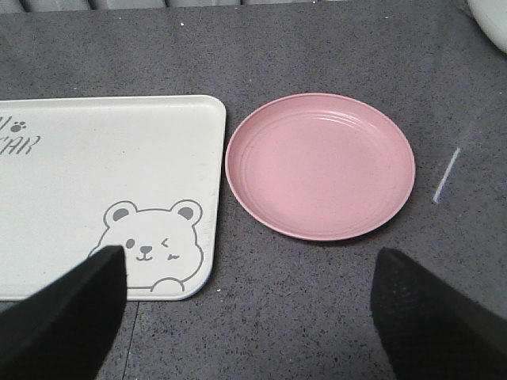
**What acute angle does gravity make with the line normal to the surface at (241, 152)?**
35 deg

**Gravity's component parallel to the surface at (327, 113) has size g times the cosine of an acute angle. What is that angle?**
62 deg

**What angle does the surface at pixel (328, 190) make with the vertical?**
88 deg

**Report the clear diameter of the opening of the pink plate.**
18.9 centimetres

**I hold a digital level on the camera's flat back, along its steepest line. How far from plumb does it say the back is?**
55 deg

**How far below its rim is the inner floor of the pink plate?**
2.2 centimetres

